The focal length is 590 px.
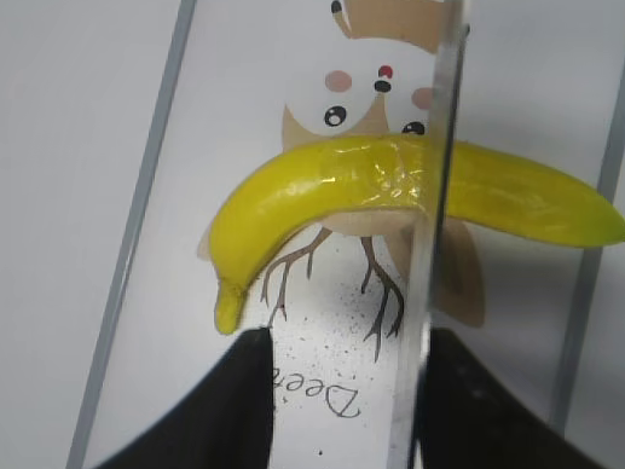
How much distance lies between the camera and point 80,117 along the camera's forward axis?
308 millimetres

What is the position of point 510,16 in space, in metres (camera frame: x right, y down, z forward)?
(0.092, -0.101, 0.269)

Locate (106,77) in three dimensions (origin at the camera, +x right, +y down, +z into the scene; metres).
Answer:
(-0.104, -0.080, 0.306)

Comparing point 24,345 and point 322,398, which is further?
point 24,345

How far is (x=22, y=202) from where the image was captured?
12.34 inches

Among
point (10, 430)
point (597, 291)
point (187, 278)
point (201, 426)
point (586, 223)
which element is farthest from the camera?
point (10, 430)

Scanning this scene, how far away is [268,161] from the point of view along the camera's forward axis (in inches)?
10.25

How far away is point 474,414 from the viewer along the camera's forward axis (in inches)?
3.38

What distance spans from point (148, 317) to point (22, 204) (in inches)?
3.54

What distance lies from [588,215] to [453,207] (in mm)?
53

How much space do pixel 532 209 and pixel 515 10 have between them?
0.323 ft

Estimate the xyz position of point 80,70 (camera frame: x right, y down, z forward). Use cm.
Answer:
(-11.8, -8.4, 30.8)

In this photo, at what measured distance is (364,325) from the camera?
0.279m

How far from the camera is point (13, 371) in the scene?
0.314m

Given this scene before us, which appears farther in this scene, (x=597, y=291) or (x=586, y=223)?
(x=597, y=291)

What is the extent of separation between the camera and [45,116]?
0.311 m

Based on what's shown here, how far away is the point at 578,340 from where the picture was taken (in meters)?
0.266

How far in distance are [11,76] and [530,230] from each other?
0.268m

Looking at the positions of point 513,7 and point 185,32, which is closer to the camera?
point 513,7

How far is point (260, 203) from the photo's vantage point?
256mm

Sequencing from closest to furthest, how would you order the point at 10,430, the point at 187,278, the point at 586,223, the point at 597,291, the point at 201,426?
1. the point at 201,426
2. the point at 586,223
3. the point at 597,291
4. the point at 187,278
5. the point at 10,430

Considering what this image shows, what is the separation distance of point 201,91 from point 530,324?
19.1 cm

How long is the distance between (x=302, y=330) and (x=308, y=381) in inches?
0.94
